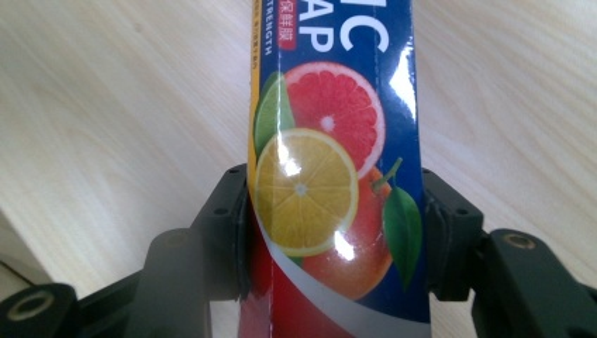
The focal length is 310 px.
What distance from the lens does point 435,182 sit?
0.281 feet

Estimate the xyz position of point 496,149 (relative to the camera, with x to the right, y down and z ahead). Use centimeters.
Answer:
(10.8, -1.0, 16.6)

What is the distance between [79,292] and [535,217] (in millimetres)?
266

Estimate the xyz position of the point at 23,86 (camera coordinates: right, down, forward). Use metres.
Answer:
(-0.188, -0.056, 0.208)

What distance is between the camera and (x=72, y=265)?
0.19 m

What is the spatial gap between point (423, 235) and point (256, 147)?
0.148ft

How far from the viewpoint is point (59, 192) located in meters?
0.20

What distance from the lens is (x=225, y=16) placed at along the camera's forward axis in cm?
19.4

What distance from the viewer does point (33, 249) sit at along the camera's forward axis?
0.19 m

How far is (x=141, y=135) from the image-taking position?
0.634 feet

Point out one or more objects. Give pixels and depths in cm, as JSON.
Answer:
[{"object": "box", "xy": [331, 141], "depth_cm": 7.1}]

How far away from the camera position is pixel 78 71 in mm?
204

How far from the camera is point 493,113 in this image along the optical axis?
16.7 cm

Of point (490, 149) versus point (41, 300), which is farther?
point (490, 149)

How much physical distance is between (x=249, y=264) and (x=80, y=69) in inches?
8.13

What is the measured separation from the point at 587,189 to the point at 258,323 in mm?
184

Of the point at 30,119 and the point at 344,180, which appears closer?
the point at 344,180

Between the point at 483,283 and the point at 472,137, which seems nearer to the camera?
the point at 483,283
